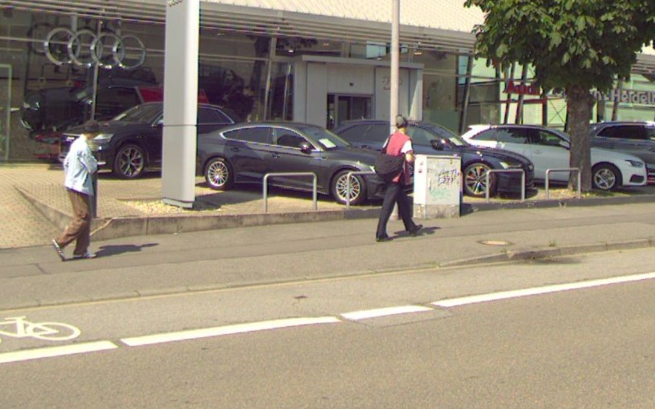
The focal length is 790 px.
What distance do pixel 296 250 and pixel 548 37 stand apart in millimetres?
8121

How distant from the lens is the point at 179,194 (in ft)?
43.1

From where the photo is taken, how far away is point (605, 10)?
1592 cm

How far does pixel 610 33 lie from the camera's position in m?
16.3

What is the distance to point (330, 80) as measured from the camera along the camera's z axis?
22.5 meters

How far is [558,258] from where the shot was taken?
10345mm

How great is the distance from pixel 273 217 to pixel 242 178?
13.9 ft

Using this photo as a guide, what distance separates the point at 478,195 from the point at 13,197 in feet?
27.7

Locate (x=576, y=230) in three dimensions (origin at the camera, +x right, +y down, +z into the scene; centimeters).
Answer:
(379, 35, 1242)

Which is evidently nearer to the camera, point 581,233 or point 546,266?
point 546,266

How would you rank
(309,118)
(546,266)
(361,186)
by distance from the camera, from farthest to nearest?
(309,118)
(361,186)
(546,266)

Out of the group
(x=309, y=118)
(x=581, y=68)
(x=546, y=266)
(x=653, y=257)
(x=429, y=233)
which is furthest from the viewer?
(x=309, y=118)

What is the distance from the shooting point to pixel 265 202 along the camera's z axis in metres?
13.4

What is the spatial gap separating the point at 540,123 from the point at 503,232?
8.21 m

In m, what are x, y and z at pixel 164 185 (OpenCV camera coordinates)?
(-2.85, -0.32, 13.64)

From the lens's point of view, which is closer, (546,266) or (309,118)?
(546,266)

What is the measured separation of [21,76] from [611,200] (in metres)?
30.4

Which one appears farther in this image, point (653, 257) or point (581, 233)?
point (581, 233)

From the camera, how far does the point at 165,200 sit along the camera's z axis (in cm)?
1350

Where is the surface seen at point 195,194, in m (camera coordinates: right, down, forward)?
(-2.45, -0.19, 14.45)

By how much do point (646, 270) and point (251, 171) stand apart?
818 centimetres

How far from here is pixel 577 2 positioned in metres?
15.5

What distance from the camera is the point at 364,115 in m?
23.1
